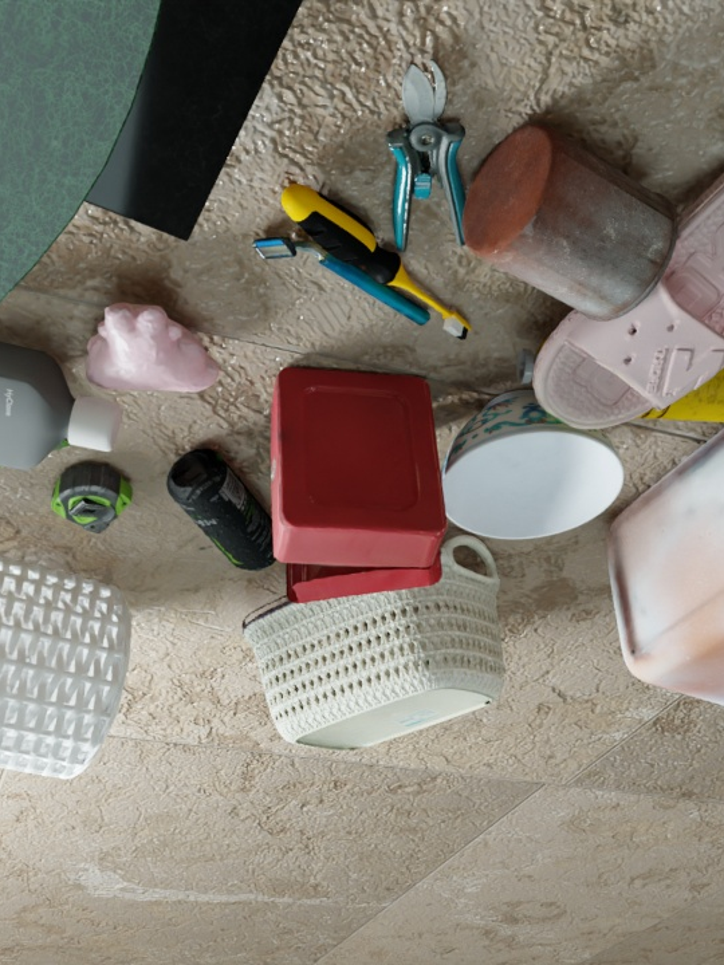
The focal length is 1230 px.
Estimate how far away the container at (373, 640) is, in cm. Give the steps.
Endpoints: (263, 693), (498, 612)
Actual span ≈ 23.7 cm
Span in the image = √((498 − 263)² + (693 − 612)²) = 249 px
Depth = focal length × actual span / span in the image = 1230 × 23.7 / 249 = 117.1 cm
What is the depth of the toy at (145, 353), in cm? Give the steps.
Endpoints: (85, 362), (219, 366)
Actual span ≈ 9.5 cm
Span in the image = √((219 − 85)² + (366 − 362)²) = 134 px
Depth = focal length × actual span / span in the image = 1230 × 9.5 / 134 = 87.2 cm
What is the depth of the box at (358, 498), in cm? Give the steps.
Endpoints: (355, 370), (355, 595)
Actual span ≈ 17.0 cm
Span in the image = 595 − 370 = 225 px
Depth = focal length × actual span / span in the image = 1230 × 17.0 / 225 = 92.9 cm
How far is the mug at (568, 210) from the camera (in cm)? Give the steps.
Endpoints: (479, 166), (656, 285)
Actual span ≈ 13.6 cm
Span in the image = √((656 − 479)² + (285 − 166)²) = 213 px
Depth = focal length × actual span / span in the image = 1230 × 13.6 / 213 = 78.5 cm
